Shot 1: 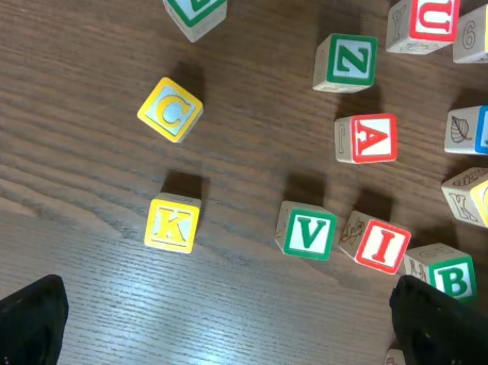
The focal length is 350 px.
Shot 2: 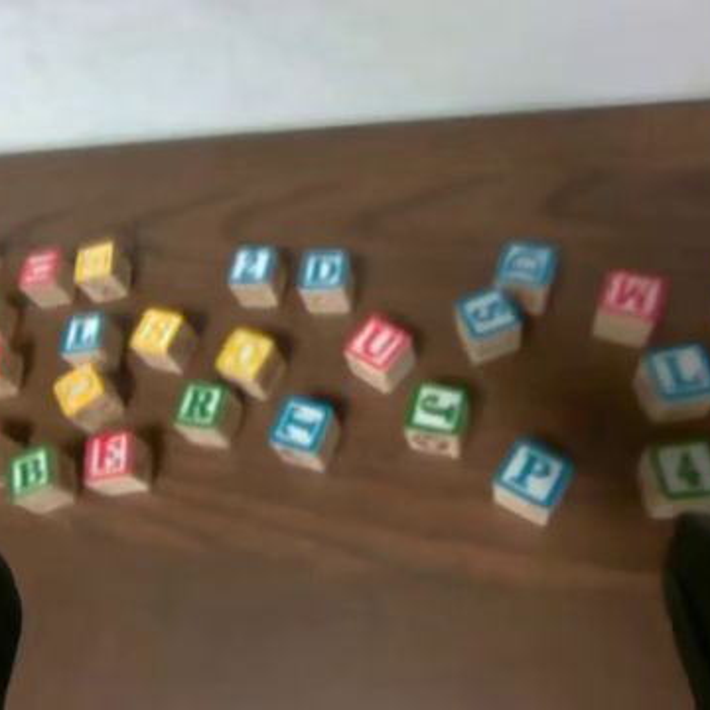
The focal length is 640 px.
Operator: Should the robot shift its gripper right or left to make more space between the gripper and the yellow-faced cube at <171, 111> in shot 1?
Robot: right
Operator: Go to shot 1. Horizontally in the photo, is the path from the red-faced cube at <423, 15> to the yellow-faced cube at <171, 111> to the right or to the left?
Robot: left
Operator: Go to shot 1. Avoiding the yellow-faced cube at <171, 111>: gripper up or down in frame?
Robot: down
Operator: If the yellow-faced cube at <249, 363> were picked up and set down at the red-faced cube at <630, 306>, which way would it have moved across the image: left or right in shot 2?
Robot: right
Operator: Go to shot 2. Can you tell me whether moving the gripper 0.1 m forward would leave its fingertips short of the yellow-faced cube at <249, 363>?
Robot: yes
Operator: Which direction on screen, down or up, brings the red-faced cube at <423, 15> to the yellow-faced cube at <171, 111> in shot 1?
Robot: down
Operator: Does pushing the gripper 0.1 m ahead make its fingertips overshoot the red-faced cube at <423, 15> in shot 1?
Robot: no
